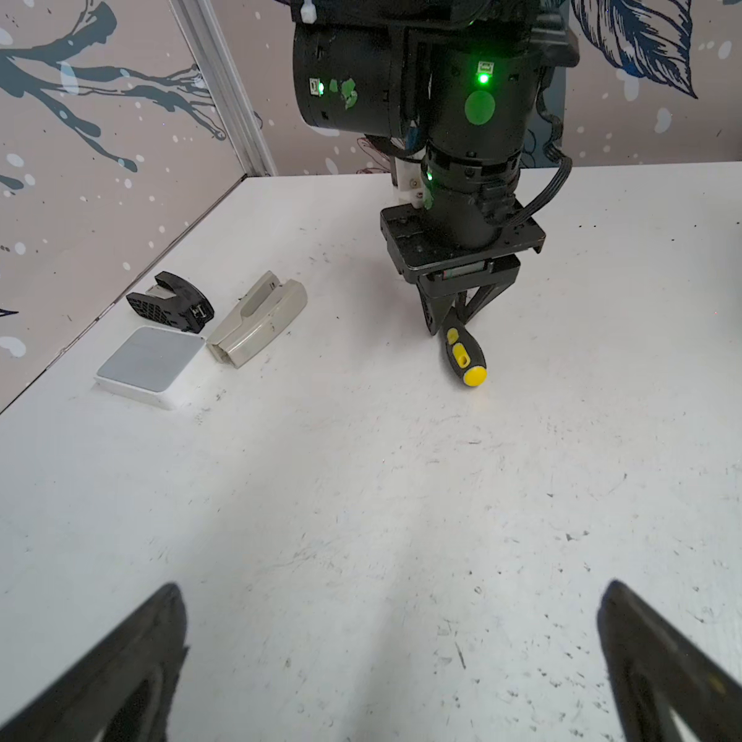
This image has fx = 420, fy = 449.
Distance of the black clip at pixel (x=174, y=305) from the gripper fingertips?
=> 16.7 inches.
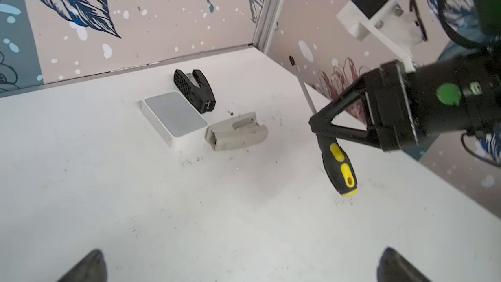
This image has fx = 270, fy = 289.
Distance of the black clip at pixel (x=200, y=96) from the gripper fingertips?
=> 16.0 inches.
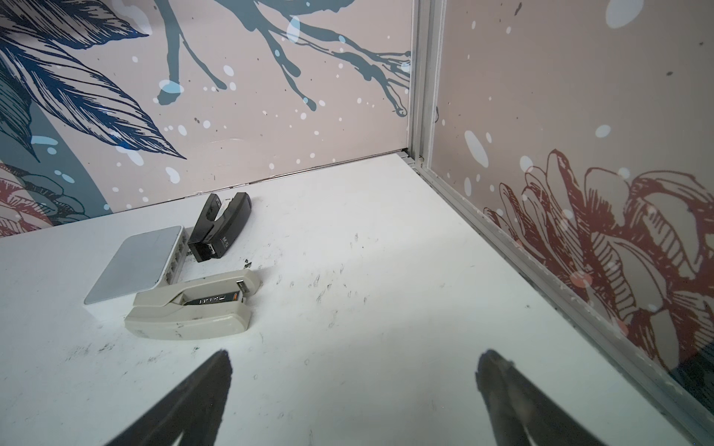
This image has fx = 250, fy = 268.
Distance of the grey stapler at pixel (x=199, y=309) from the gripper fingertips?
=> 7.0 inches.
